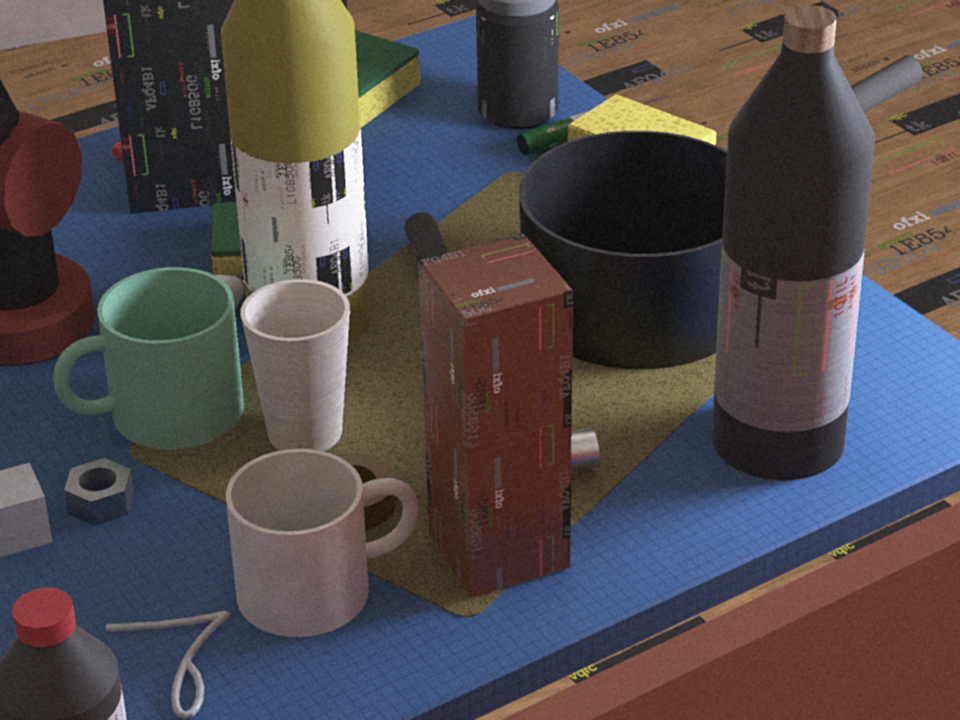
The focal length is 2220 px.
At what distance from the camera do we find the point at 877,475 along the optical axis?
144.4cm

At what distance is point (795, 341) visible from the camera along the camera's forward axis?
1.377 m

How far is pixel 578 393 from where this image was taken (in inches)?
59.87

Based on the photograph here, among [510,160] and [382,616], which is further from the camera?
[510,160]

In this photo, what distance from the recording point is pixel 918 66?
1640mm

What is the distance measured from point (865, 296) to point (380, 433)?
1.248 feet

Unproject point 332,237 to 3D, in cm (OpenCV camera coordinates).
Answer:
(-10.1, -8.4, 151.7)

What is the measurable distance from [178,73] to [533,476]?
0.513m

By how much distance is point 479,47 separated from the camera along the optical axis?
1.792 metres

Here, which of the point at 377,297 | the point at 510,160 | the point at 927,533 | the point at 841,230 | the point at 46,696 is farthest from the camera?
the point at 510,160

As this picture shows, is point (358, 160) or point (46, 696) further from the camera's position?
point (358, 160)

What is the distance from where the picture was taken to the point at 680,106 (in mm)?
3725

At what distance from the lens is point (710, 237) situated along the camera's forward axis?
1642mm

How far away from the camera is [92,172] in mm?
1776

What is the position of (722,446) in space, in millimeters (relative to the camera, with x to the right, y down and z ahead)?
(159, 57, 1456)

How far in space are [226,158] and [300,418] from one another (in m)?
0.334

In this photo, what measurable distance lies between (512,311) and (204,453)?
319 millimetres
